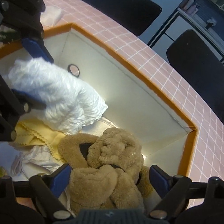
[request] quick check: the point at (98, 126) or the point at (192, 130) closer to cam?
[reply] The point at (192, 130).
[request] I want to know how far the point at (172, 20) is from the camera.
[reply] Around 61.6 inches.
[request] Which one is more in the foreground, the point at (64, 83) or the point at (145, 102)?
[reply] The point at (64, 83).
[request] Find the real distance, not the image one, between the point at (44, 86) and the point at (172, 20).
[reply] Around 74.6 inches.
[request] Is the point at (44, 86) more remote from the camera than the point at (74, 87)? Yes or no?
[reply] No.
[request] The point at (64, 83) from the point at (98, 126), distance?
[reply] Around 4.4 inches.
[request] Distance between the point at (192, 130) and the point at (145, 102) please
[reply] Around 2.8 inches.
